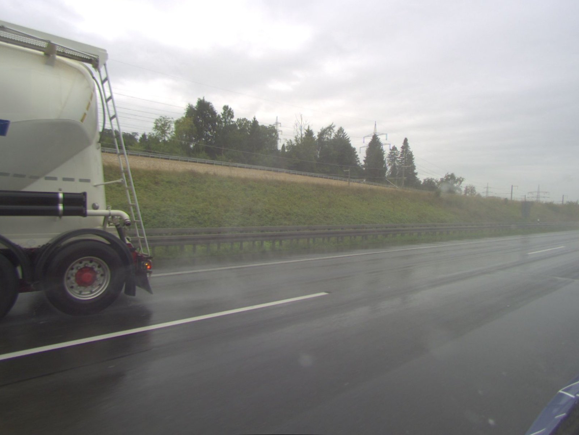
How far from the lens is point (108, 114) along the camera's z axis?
5.25 m

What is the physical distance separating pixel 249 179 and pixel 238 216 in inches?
264

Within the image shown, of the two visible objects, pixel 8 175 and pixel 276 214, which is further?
pixel 276 214

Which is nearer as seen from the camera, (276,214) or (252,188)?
(276,214)

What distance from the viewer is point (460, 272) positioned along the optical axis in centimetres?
930

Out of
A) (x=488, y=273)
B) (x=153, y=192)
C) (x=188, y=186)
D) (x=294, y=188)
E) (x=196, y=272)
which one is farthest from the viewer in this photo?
(x=294, y=188)

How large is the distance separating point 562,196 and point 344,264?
8292mm

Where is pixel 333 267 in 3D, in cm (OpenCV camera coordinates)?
(118, 127, 957)

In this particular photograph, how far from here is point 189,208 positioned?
16640 mm

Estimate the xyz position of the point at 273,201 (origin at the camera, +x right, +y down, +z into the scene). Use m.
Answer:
(-0.97, -0.90, 21.32)

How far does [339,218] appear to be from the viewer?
2296 cm

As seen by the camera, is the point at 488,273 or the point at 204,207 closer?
the point at 488,273

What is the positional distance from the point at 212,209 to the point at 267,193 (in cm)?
557

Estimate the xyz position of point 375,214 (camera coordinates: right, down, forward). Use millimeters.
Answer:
(6184, -242, 26067)

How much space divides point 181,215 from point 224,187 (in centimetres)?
546

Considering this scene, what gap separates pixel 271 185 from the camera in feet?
78.7

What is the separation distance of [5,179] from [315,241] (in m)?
13.0

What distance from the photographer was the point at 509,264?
34.1ft

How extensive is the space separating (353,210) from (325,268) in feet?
53.6

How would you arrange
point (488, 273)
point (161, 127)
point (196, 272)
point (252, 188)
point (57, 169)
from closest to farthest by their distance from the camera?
point (57, 169) → point (161, 127) → point (196, 272) → point (488, 273) → point (252, 188)

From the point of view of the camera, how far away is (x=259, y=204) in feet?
67.4

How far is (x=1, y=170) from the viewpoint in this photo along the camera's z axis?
179 inches

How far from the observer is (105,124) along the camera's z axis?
5.24m
